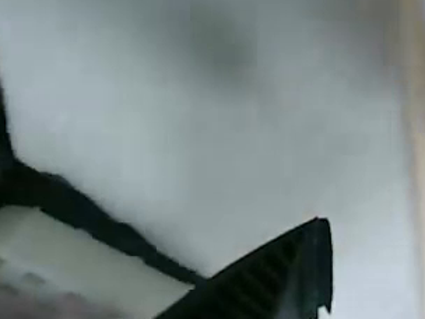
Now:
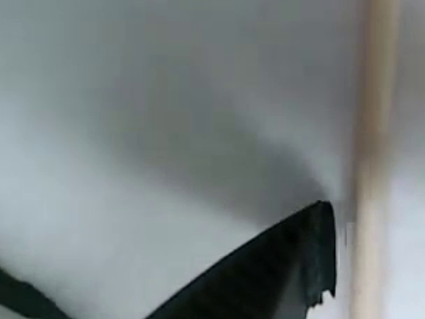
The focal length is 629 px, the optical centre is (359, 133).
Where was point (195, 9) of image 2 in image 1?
[236, 11]
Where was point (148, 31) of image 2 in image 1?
[204, 32]
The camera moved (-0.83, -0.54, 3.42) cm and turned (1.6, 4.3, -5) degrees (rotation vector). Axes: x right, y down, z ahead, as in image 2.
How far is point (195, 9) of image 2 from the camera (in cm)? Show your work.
Same point in image 1: (236, 11)
Lens distortion: small
Without the rotation = (236, 11) rotated by (-1.6, -4.3, 5) degrees = (198, 15)
Parallax in y = 15 − 9 = 6 px, too small to triangulate
Depth ≈ 10.9 cm
